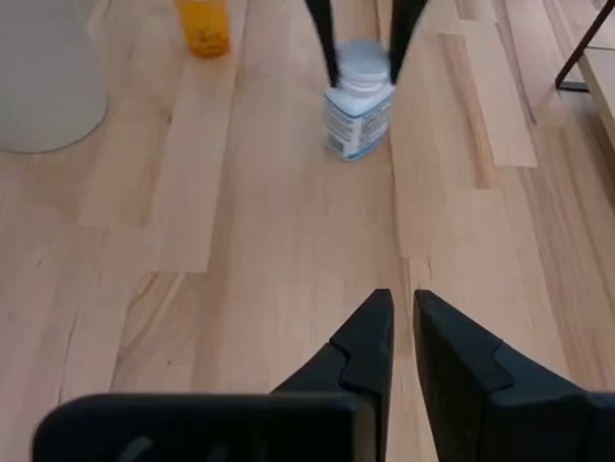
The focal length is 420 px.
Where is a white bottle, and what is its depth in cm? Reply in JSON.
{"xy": [358, 102], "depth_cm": 29.8}
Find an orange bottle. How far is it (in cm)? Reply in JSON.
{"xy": [204, 31], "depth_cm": 35.9}
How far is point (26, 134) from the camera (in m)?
0.296
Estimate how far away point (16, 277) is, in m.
0.266
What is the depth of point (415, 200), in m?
0.340
